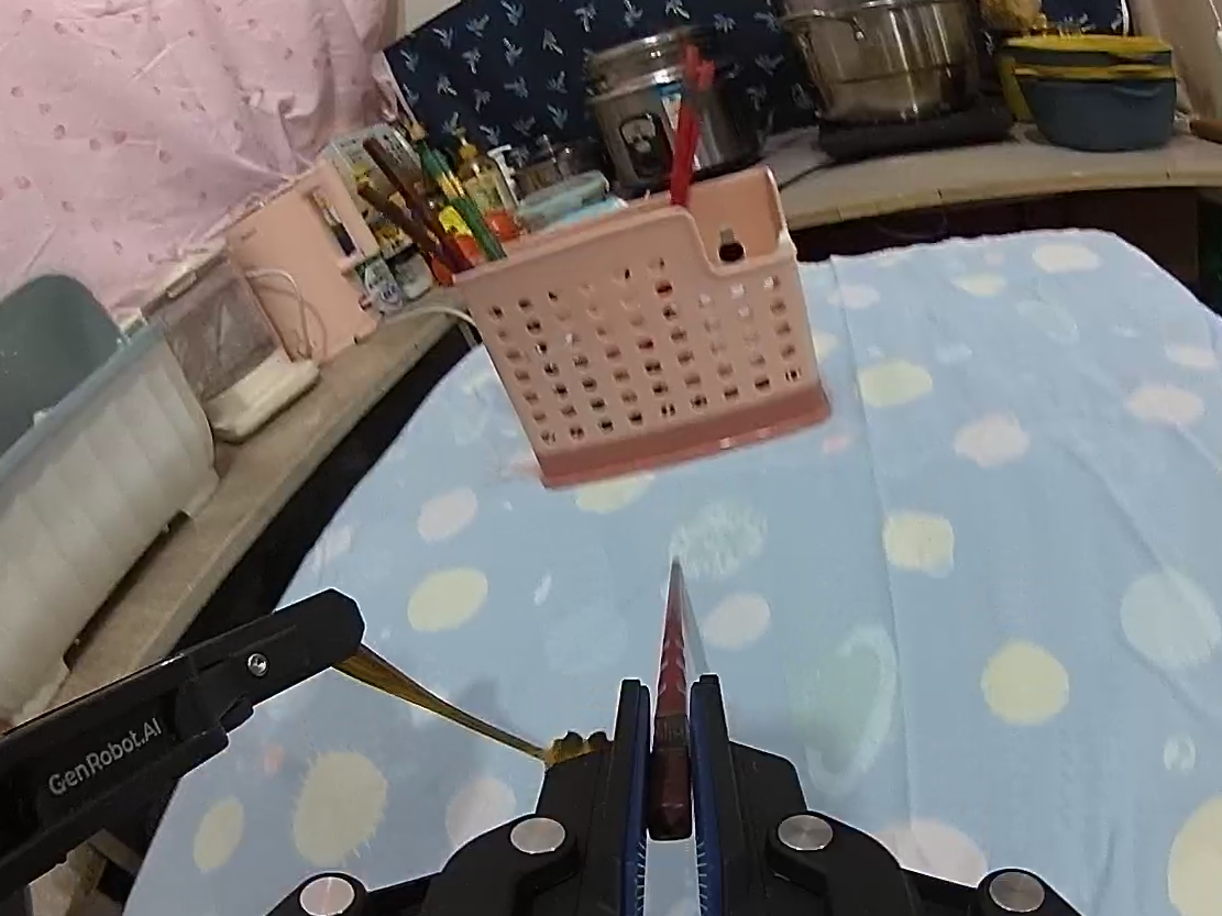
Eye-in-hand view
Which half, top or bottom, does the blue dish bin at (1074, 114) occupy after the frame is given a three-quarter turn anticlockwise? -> Bottom.
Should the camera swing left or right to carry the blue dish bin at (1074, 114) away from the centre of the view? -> Left.
